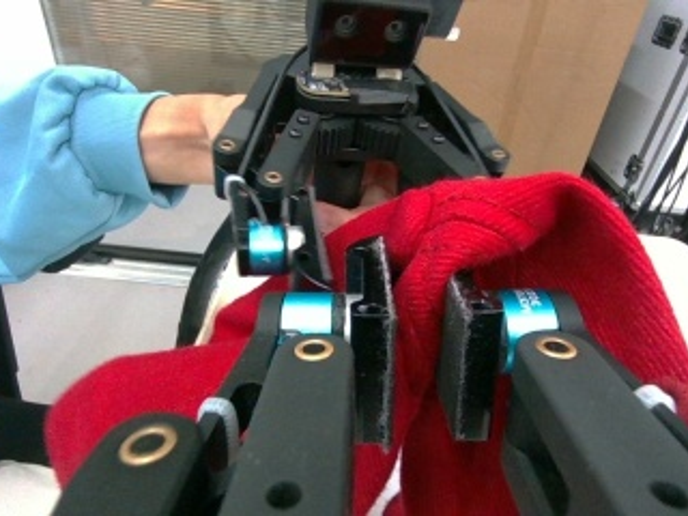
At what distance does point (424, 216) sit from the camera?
0.092m

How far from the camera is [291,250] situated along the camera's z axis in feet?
0.427

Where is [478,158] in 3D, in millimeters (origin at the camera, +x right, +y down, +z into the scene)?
(51, -38, 175)

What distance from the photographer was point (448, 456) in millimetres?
105

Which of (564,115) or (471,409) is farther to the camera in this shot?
(564,115)

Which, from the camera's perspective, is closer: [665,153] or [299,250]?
[299,250]

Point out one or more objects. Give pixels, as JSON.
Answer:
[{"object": "red fabric", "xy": [547, 235]}]

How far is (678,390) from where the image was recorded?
0.231 ft

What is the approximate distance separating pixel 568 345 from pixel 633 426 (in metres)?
0.016

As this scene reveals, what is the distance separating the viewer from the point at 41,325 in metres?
1.347

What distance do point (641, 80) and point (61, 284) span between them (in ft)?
7.608

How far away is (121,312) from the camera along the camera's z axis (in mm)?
1412

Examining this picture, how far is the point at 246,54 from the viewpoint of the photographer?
1923 mm

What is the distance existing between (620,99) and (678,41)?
1.117 ft

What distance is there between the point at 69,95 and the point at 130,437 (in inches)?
11.75

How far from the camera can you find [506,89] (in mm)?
1714

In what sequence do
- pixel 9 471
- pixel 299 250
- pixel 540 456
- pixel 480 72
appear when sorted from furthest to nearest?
pixel 480 72, pixel 9 471, pixel 299 250, pixel 540 456

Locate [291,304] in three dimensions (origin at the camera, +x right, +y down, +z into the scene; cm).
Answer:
(-0.9, 0.8, 8.3)
